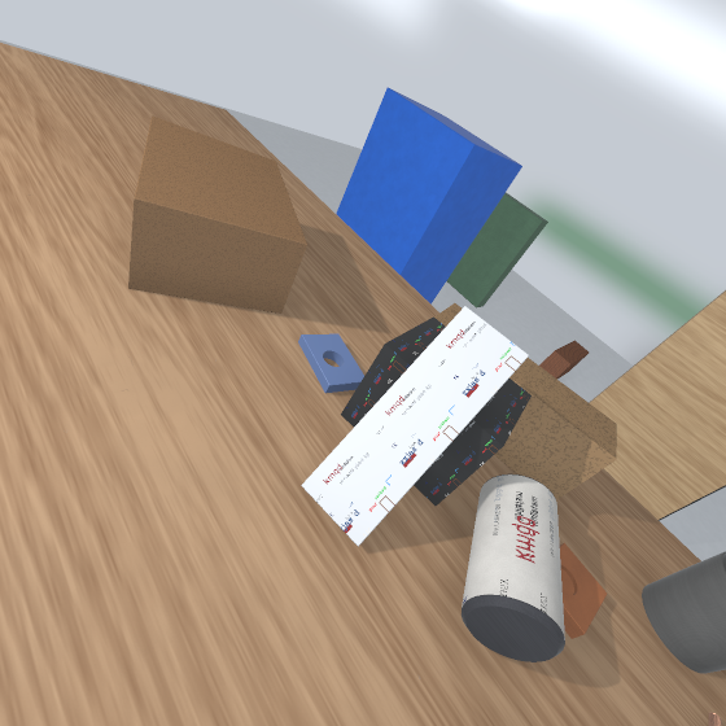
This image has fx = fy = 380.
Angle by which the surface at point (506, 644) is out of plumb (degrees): 0
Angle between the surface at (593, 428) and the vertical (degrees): 90
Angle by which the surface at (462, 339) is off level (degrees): 50
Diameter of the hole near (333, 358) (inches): 1.0
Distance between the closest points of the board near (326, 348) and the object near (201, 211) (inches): 1.9
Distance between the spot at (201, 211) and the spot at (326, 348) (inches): 7.1
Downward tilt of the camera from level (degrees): 36
